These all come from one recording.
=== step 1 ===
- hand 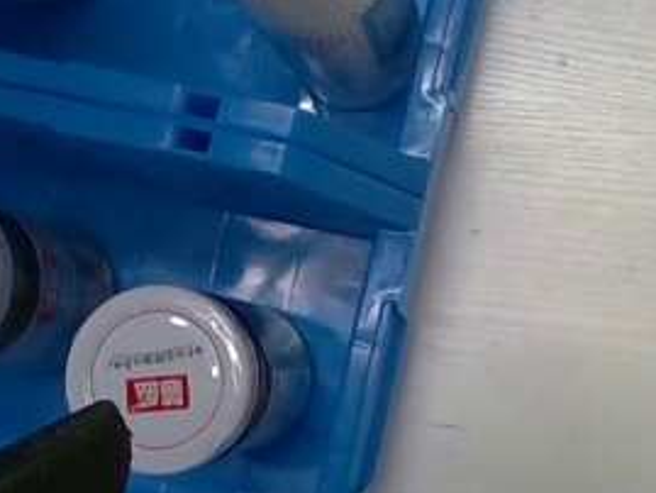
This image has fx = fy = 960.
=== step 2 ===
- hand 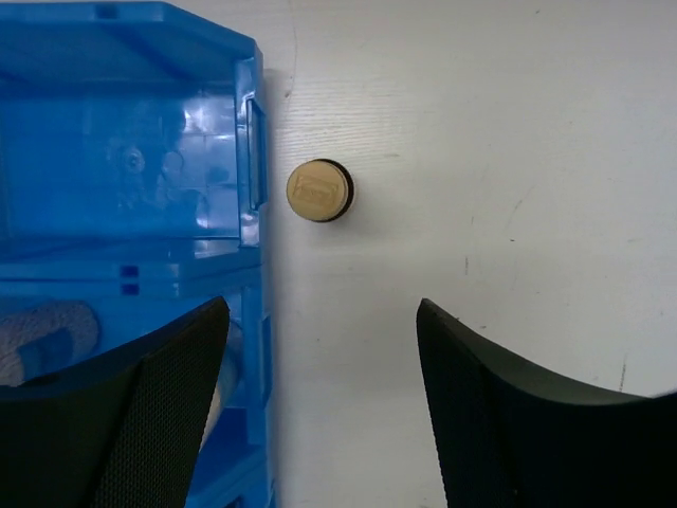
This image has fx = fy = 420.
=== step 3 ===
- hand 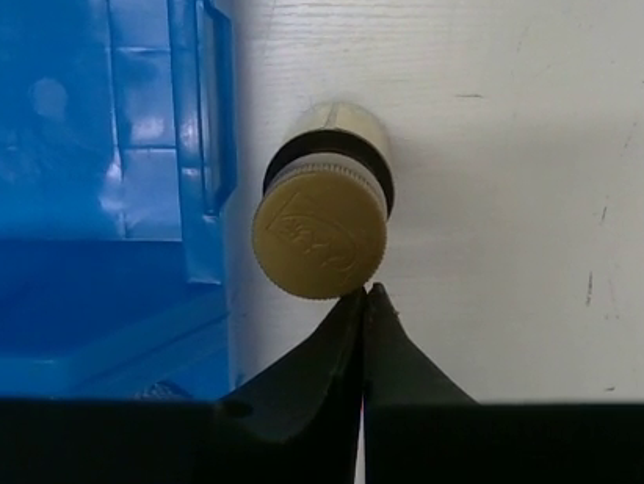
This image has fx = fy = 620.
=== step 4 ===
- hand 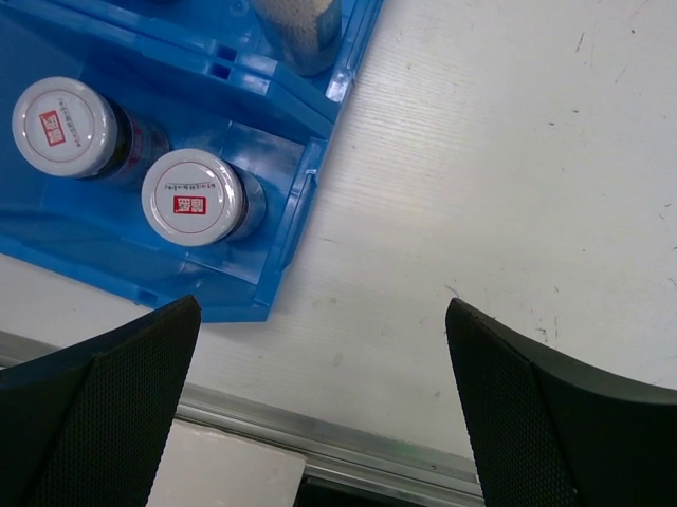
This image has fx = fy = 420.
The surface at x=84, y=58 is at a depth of 12 inches.
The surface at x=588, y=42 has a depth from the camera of 13 inches.
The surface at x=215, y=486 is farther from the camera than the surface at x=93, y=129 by 4 inches.
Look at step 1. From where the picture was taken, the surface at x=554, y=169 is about 15 inches away.
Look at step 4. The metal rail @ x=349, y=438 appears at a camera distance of 15 inches.
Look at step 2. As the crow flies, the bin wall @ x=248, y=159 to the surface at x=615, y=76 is 11 inches.
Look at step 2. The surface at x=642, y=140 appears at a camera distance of 13 inches.
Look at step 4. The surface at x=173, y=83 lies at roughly 11 inches from the camera.
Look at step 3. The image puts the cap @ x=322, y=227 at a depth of 5 inches.
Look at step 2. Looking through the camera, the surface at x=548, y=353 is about 14 inches away.
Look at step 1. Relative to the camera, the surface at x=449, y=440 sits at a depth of 15 inches.
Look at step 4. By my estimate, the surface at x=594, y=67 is 13 inches from the camera.
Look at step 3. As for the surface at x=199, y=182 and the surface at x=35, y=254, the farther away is the surface at x=35, y=254.
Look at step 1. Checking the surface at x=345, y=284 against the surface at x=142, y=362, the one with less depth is the surface at x=142, y=362.
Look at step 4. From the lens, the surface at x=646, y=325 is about 14 inches away.
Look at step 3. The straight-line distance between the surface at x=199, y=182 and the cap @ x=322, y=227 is 4 inches.
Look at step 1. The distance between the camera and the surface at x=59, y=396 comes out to 17 inches.
